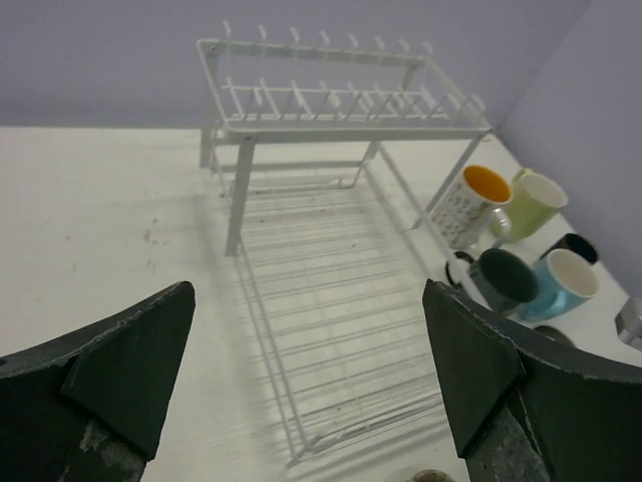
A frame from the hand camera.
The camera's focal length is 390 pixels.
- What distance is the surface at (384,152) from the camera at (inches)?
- 24.3in
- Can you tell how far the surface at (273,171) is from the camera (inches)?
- 26.4in
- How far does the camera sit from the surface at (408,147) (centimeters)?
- 82.8cm
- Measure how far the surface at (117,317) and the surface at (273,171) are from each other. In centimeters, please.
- 58.2cm
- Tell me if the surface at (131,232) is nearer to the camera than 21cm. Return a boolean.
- false
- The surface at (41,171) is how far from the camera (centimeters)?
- 54.8cm
